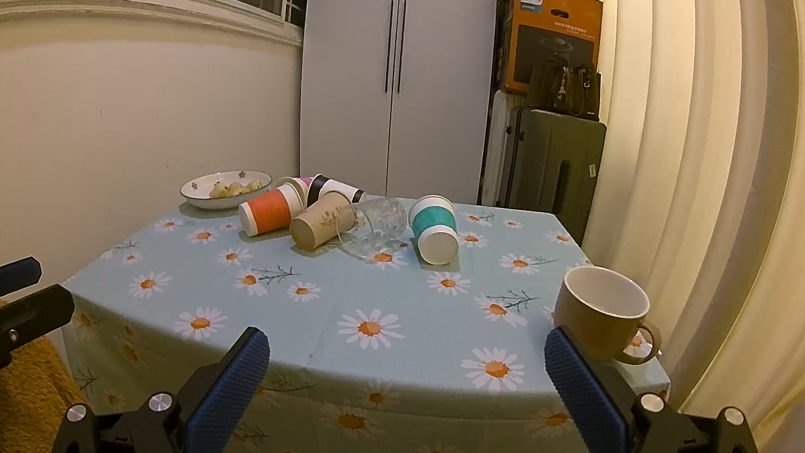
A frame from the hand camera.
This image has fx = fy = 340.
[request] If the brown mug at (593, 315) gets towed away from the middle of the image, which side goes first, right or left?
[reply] Right.
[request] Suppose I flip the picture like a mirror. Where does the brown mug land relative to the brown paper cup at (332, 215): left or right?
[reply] Left.
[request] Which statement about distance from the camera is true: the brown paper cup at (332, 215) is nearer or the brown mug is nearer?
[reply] The brown mug is nearer.
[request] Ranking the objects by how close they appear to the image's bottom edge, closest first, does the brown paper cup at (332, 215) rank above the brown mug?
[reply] No.
